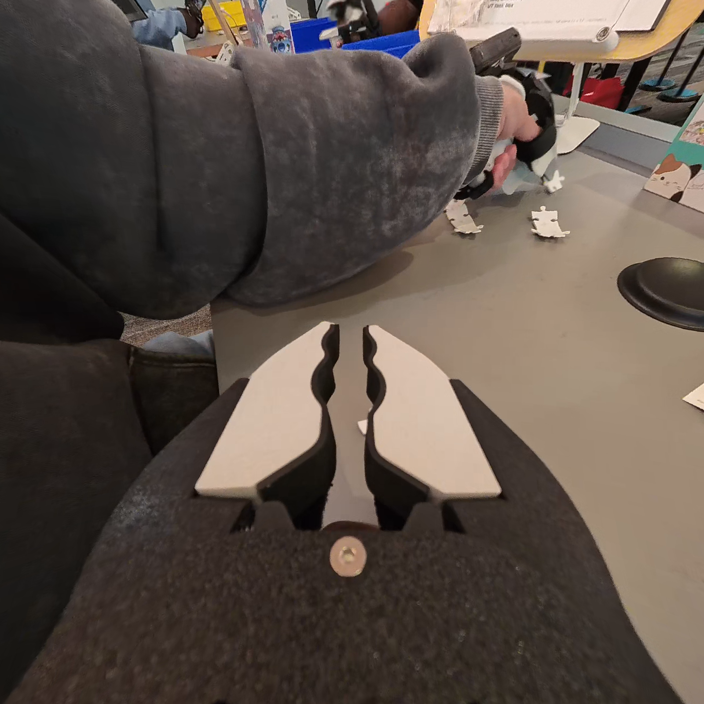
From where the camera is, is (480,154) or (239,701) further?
(480,154)

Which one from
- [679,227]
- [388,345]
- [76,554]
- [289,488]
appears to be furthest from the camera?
[679,227]

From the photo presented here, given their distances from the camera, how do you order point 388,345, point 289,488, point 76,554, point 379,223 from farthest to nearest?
point 379,223 > point 76,554 > point 388,345 > point 289,488

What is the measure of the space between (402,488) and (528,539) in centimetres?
2.5

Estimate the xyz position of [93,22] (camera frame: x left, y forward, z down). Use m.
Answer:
(0.126, 0.144, -0.160)

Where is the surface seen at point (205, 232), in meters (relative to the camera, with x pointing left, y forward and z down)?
(0.101, 0.204, -0.082)

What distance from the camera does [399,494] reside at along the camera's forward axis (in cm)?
7.0

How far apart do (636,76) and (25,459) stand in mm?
3310

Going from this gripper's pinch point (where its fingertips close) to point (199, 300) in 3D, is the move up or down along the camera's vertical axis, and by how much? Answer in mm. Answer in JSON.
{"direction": "up", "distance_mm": 38}

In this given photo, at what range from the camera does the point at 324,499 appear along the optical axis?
0.19 metres

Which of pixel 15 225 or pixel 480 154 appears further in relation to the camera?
pixel 480 154

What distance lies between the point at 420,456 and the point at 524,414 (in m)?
0.18

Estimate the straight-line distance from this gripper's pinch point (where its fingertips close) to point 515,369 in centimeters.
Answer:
16.1

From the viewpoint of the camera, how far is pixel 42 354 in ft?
0.59

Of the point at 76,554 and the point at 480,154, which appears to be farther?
the point at 480,154

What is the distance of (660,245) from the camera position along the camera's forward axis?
307mm

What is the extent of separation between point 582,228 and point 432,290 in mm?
203

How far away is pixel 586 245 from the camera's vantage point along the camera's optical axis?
1.044 feet

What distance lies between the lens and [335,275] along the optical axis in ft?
0.93

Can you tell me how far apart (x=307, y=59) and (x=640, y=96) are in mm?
3756

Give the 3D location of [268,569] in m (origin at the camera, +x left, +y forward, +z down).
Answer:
(0.013, 0.047, 0.035)

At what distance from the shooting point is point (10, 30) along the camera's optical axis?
0.13 m

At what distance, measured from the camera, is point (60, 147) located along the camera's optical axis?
154 millimetres

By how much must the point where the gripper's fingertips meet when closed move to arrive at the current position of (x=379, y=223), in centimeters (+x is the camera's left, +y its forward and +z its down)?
(-2.4, 10.3, -9.7)

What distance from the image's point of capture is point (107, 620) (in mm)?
45

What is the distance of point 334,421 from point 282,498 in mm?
158

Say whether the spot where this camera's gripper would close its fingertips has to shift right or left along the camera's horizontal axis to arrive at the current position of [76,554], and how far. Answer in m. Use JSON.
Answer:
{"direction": "left", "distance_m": 0.144}
